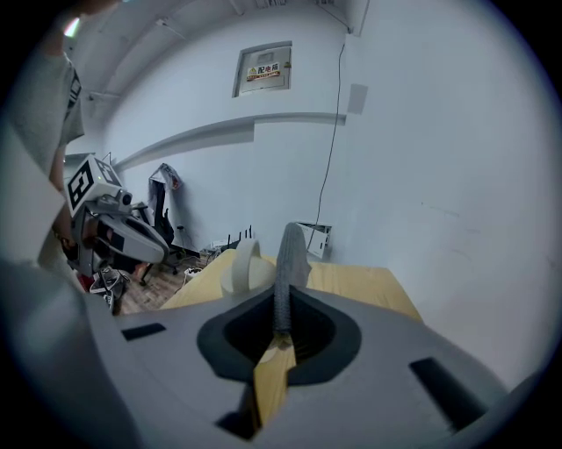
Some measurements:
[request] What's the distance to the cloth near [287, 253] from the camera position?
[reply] Approx. 115 mm.
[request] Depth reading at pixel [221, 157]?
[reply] Approx. 1105 mm.
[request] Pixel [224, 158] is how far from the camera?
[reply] Approx. 1101 mm.
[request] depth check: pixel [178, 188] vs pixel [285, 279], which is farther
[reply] Pixel [178, 188].
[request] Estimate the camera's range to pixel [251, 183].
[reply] Approx. 1060 mm.
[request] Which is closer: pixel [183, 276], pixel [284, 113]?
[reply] Pixel [284, 113].
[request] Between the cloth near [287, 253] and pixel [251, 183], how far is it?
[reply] Approx. 1034 mm.
